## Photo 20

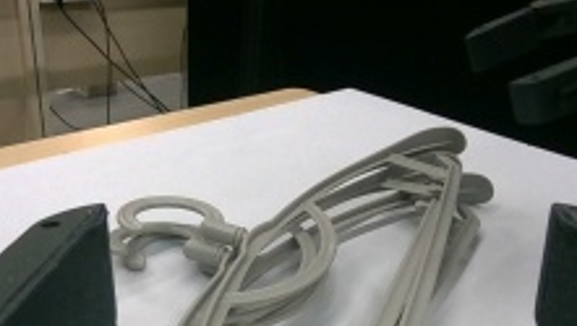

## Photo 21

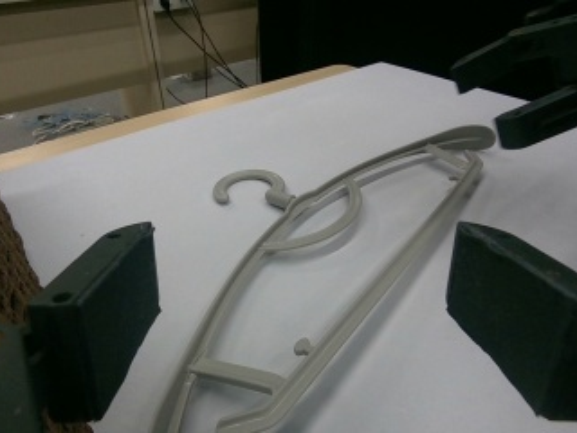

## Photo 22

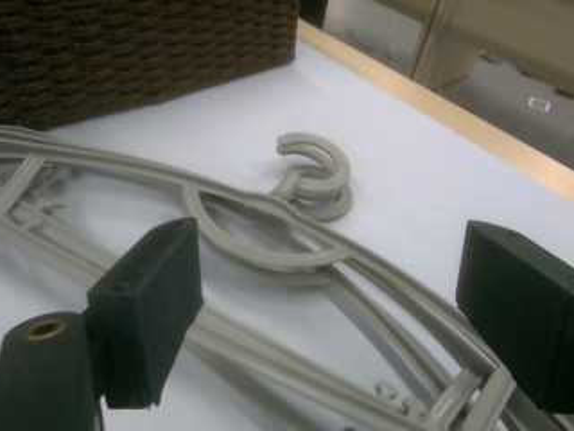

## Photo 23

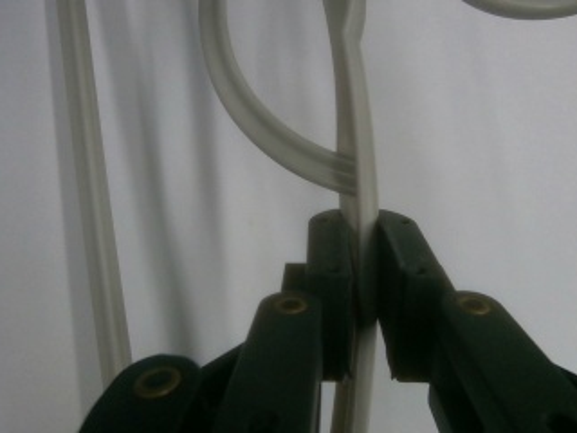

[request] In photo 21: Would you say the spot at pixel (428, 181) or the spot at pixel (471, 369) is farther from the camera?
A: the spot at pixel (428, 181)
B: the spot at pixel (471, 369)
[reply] A
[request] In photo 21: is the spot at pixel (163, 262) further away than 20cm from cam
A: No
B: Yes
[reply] B
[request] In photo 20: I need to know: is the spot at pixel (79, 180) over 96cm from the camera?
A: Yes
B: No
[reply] B
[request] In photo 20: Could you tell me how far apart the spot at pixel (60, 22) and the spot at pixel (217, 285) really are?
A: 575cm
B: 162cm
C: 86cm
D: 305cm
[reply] B
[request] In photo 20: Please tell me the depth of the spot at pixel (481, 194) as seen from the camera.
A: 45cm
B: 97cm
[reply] A
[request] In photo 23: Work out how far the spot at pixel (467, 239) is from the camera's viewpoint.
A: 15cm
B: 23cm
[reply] B
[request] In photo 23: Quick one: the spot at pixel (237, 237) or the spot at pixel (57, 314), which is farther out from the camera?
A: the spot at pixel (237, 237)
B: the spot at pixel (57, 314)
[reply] A
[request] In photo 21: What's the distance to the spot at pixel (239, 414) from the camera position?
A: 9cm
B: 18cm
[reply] B
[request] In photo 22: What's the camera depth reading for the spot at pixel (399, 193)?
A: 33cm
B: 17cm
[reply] A
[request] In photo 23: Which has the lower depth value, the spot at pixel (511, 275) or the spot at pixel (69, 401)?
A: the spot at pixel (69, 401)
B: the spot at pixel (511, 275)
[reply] A
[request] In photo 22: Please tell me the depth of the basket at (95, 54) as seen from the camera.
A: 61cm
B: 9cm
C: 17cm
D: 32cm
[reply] D
